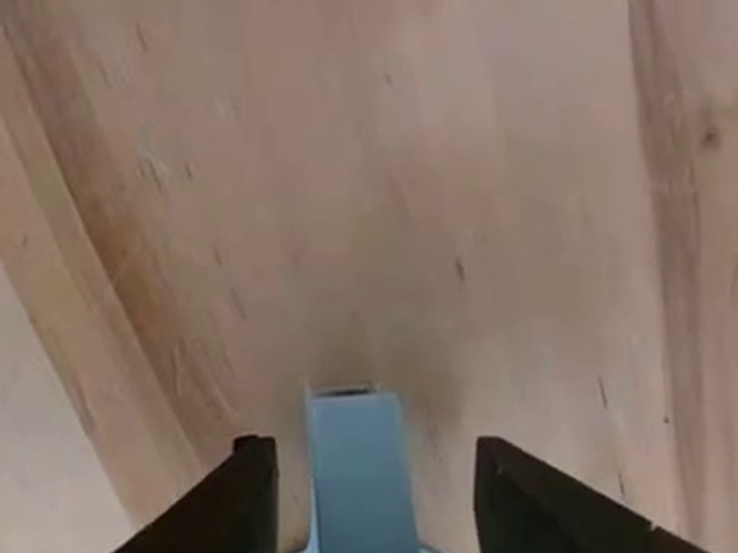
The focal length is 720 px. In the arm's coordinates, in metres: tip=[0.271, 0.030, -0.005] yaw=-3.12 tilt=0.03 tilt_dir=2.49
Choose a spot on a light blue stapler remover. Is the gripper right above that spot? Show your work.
Light blue stapler remover: pixel (353, 510)
Where the gripper would land: (382, 477)
Error right in the picture: about -0.005 m
Error up in the picture: about 0.004 m
Picture right, in the arm's axes = (cos(yaw), sin(yaw)) = (cos(-3.12), sin(-3.12)) = (-1.000, -0.022)
Picture up, in the arm's axes = (-sin(yaw), cos(yaw)) = (0.022, -1.000)
Move = error right * picture right + error up * picture up = -0.005 * (-1.000, -0.022) + 0.004 * (0.022, -1.000) = (0.005, -0.004) m
Goal = tip + move = (0.271, 0.030) + (0.005, -0.004) = (0.276, 0.026) m
Distance to move = sqrt(0.005^2 + (-0.004)^2) = 0.006 m
Lined up (within 0.02 m)? 0.006 < 0.02, so yes
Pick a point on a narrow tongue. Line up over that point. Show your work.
Narrow tongue: pixel (344, 421)
Where the gripper would land: (382, 477)
Error right in the picture: about -0.006 m
Error up in the picture: about 0.012 m
Picture right, in the arm's axes = (cos(yaw), sin(yaw)) = (cos(-3.12), sin(-3.12)) = (-1.000, -0.022)
Picture up, in the arm's axes = (-sin(yaw), cos(yaw)) = (0.022, -1.000)
Move = error right * picture right + error up * picture up = -0.006 * (-1.000, -0.022) + 0.012 * (0.022, -1.000) = (0.006, -0.012) m
Goal = tip + move = (0.271, 0.030) + (0.006, -0.012) = (0.277, 0.018) m
Distance to move = sqrt(0.006^2 + (-0.012)^2) = 0.013 m
Lined up before the move (within 0.02 m)? 0.013 < 0.02, so yes
